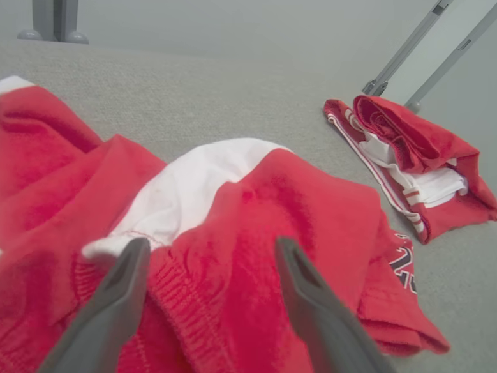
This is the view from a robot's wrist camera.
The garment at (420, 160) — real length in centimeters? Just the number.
17.4
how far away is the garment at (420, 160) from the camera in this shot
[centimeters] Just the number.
30.0
